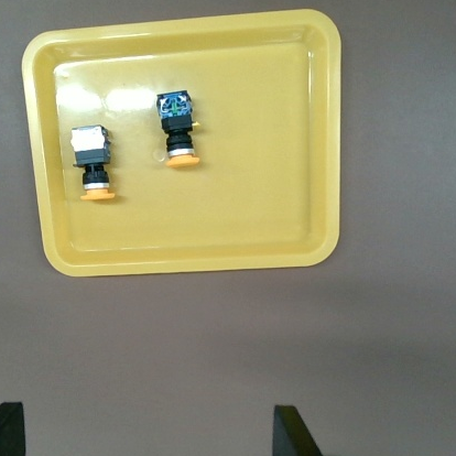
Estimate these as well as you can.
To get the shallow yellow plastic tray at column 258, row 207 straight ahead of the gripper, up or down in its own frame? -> up
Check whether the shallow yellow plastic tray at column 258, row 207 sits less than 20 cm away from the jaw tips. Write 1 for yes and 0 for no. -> 0
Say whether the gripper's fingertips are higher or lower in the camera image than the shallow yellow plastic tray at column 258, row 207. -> lower
